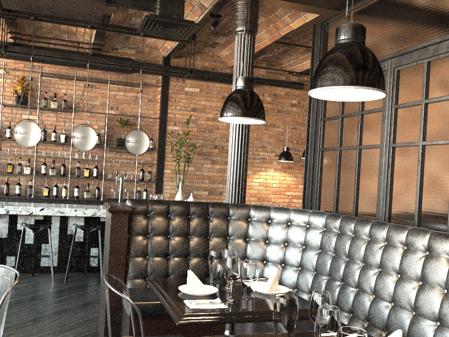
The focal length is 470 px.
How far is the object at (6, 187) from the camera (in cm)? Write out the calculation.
Edge pixels: (6, 177), (6, 196)
True span ≈ 30.8 cm
Span in pixels = 196 - 177 = 19 px
Distance = focal length * true span / span in pixels = 470 * 30.8 / 19 = 761.9 cm
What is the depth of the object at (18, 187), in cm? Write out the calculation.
Edge pixels: (19, 178), (17, 196)
True span ≈ 30.0 cm
Span in pixels = sqrt((19 - 17)^2 + (196 - 178)^2) = 18 px
Distance = focal length * true span / span in pixels = 470 * 30.0 / 18 = 783.3 cm
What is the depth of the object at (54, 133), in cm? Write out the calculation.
Edge pixels: (55, 125), (54, 142)
True span ≈ 29.5 cm
Span in pixels = sqrt((55 - 54)^2 + (142 - 125)^2) = 17 px
Distance = focal length * true span / span in pixels = 470 * 29.5 / 17 = 815.6 cm
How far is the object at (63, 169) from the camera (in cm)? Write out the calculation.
Edge pixels: (64, 159), (63, 176)
True span ≈ 29.2 cm
Span in pixels = sqrt((64 - 63)^2 + (176 - 159)^2) = 17 px
Distance = focal length * true span / span in pixels = 470 * 29.2 / 17 = 807.3 cm
